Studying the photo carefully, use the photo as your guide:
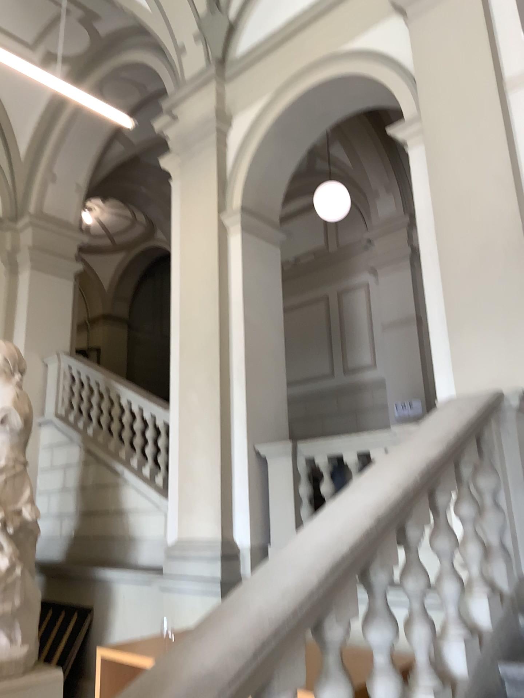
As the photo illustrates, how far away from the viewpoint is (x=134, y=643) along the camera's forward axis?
321 cm

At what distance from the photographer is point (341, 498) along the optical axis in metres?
2.02

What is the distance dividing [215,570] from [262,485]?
0.76 meters

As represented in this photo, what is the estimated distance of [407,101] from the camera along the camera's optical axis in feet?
14.4

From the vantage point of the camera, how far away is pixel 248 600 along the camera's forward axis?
1563 millimetres

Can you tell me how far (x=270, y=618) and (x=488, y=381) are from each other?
246cm

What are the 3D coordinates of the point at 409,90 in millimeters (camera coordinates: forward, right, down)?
(4395, 1120, -1898)

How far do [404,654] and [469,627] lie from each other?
70 centimetres

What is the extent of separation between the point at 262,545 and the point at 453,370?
87.0 inches

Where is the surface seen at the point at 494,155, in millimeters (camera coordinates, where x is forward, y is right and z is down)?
(3713, 1485, -1187)

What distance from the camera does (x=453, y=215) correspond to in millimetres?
3836

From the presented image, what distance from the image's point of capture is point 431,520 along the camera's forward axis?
238cm

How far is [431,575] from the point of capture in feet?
7.66

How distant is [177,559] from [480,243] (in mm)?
3372

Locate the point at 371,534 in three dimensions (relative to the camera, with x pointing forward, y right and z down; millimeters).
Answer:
(2025, 383, 670)

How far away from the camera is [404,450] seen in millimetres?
2352

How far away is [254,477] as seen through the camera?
4922mm
